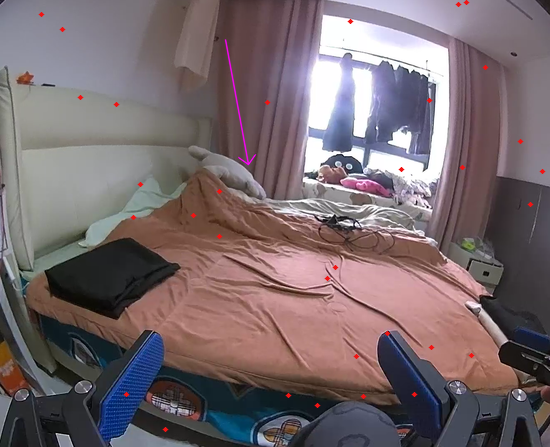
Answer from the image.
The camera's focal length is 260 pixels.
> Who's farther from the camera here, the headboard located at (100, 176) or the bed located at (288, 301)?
The headboard
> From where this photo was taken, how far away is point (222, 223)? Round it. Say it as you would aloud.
One hundred twenty-five centimetres
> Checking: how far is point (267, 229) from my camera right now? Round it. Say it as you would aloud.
One hundred twenty-five centimetres
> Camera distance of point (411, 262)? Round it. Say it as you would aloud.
One hundred fifteen centimetres
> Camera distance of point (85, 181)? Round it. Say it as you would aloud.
Eighty-nine centimetres
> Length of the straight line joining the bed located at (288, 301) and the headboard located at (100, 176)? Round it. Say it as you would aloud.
One hundred centimetres
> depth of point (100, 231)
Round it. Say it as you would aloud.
Ninety-two centimetres
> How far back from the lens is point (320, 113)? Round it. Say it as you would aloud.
Two hundred fifty-six centimetres
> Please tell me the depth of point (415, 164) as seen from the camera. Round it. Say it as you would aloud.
Two hundred seventy-two centimetres
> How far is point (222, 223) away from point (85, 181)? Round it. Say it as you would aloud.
Sixty-nine centimetres
